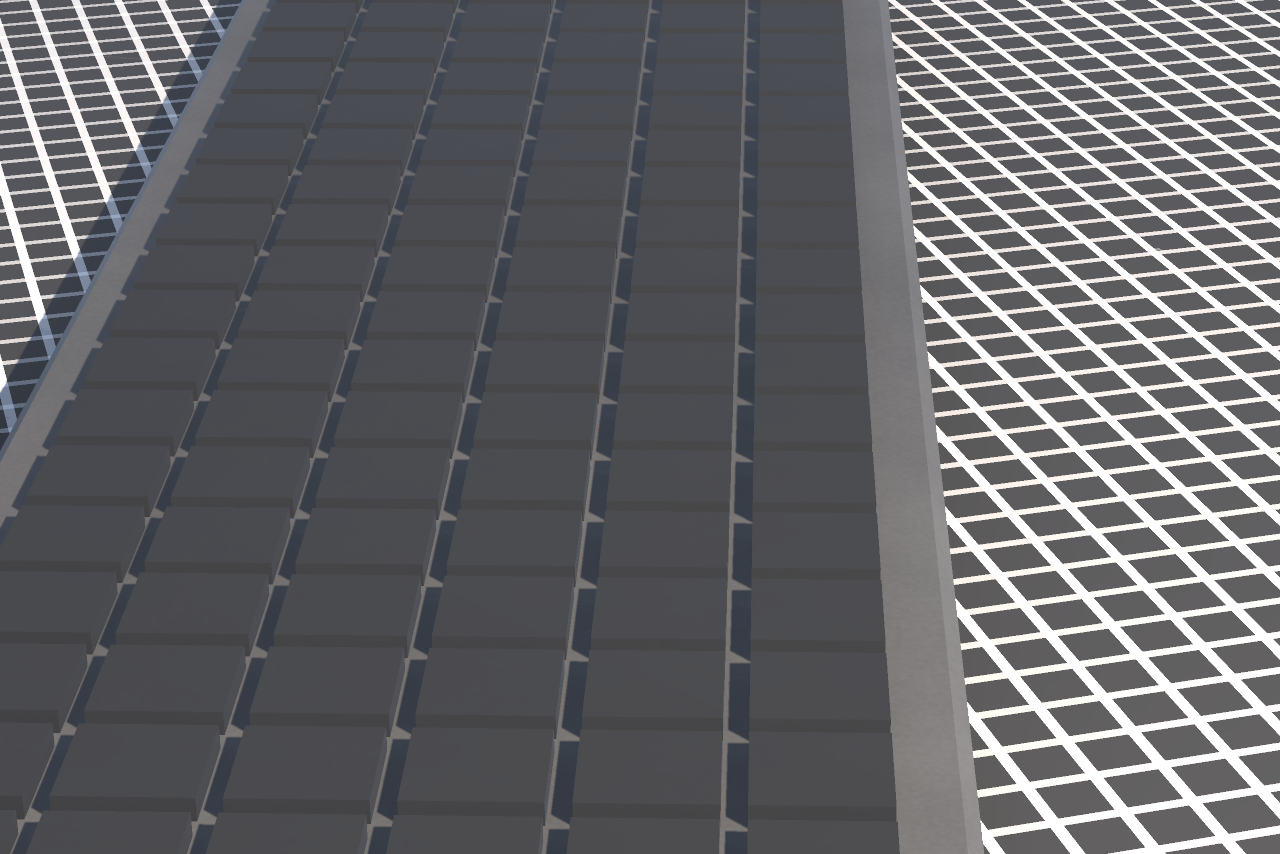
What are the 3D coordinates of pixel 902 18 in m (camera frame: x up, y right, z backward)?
(0.086, 0.055, -0.666)

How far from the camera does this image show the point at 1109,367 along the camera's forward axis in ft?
1.622

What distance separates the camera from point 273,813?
0.342 metres

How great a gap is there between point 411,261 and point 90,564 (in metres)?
0.109

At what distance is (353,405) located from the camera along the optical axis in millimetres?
441

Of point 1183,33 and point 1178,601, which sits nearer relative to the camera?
point 1178,601

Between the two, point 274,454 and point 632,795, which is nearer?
point 632,795

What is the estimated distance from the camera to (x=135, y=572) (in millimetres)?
401

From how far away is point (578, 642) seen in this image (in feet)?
1.257

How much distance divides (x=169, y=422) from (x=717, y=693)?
0.107 m

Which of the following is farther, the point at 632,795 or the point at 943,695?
the point at 943,695

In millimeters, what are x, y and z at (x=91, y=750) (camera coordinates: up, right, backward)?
(-36, -61, -354)

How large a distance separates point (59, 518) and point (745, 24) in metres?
0.244

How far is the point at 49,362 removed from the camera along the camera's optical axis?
46.7 centimetres

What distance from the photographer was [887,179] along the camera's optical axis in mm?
533

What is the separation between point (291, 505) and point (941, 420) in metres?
0.111

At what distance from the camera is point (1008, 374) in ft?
1.615
